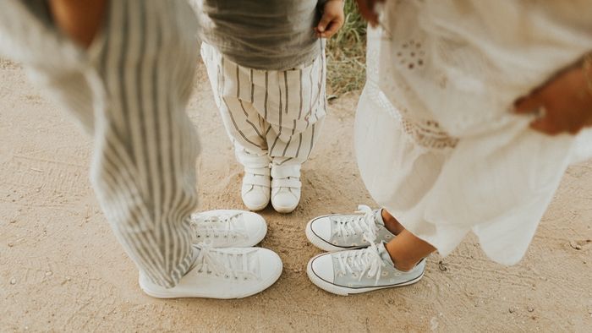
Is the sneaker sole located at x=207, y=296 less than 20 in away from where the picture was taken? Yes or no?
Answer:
no
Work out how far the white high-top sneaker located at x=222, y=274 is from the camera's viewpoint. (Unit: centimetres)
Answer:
111.7 cm
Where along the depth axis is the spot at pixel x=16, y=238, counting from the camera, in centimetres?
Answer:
121.8 cm
